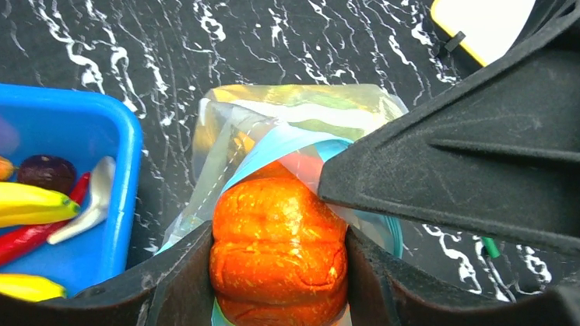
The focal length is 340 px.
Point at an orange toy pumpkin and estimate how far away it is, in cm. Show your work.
Position in the image: (279, 252)
Endpoints: (210, 255), (346, 255)
Span in the image = 346 − 210 = 136 px
Real span ≈ 4.8 cm
Distance from the camera = focal length × real span ÷ span in the image = 340 × 4.8 ÷ 136 = 12.0 cm
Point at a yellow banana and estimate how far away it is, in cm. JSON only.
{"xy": [31, 288], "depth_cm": 31.6}
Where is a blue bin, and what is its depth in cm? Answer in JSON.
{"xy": [22, 120], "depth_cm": 29.3}
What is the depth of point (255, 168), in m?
0.129
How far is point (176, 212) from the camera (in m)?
0.389
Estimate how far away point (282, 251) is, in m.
0.111
